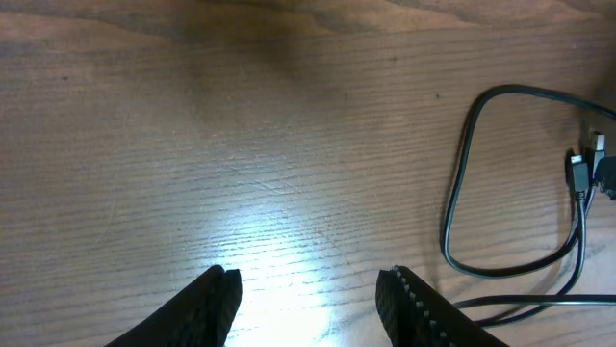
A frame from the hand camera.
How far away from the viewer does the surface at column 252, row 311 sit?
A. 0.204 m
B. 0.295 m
A. 0.204 m
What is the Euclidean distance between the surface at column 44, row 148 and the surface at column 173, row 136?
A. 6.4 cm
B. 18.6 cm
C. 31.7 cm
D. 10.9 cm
A. 6.4 cm
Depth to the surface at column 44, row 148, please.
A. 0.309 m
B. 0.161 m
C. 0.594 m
B. 0.161 m
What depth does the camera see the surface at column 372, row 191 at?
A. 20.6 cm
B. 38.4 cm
A. 20.6 cm
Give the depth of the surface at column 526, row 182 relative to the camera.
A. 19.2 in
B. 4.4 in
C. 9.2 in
C. 9.2 in
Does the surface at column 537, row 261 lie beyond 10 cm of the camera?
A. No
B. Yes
B. Yes
